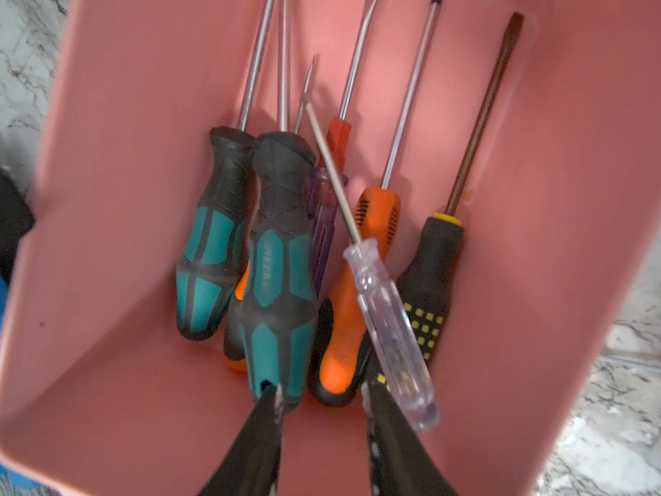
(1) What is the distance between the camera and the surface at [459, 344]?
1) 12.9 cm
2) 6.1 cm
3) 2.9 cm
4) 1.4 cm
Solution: 1
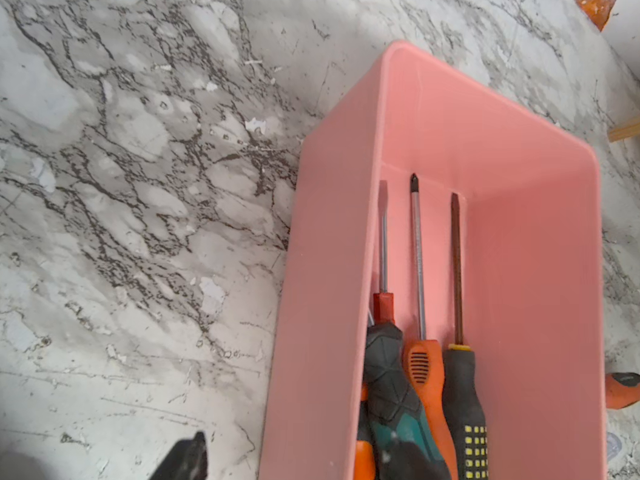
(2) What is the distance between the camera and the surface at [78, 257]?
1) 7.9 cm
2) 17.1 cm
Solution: 2
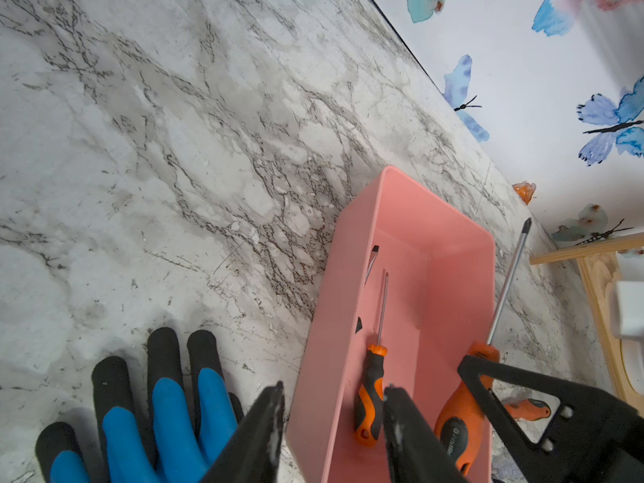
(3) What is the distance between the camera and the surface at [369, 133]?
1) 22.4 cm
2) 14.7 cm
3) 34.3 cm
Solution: 3
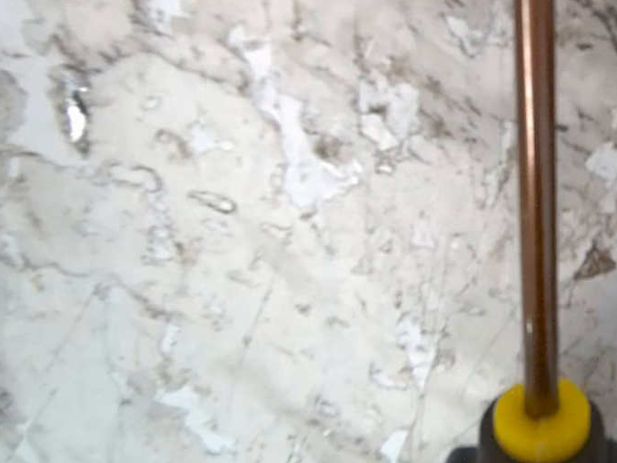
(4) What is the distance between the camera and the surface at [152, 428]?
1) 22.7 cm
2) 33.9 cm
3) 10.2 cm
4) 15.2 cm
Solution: 4
